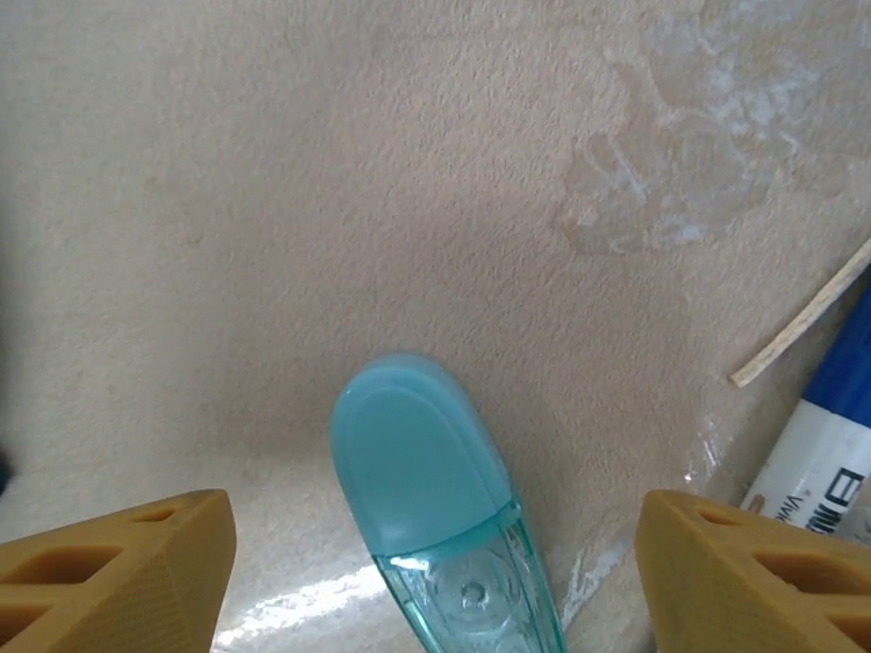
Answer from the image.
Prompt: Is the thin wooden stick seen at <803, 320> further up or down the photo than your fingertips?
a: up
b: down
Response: a: up

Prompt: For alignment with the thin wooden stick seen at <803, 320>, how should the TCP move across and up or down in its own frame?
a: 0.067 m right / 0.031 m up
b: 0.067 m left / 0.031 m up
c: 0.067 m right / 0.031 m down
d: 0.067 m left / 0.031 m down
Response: a: 0.067 m right / 0.031 m up

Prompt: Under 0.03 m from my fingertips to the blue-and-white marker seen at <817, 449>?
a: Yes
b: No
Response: b: No

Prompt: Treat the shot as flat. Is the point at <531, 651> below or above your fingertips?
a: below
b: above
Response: a: below

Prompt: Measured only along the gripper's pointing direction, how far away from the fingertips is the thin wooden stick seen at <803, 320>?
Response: 0.020 m

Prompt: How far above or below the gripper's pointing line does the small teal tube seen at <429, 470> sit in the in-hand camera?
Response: 0.011 m up

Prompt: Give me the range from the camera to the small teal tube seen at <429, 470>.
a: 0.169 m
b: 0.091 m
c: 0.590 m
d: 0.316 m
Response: b: 0.091 m

